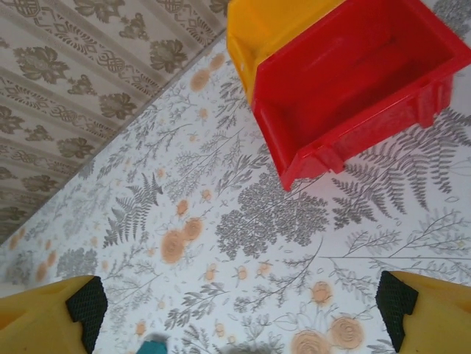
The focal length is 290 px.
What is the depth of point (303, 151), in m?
0.25
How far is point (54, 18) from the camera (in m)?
0.40
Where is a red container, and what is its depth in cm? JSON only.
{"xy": [366, 74], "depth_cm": 31.5}
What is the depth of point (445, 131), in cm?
26.1
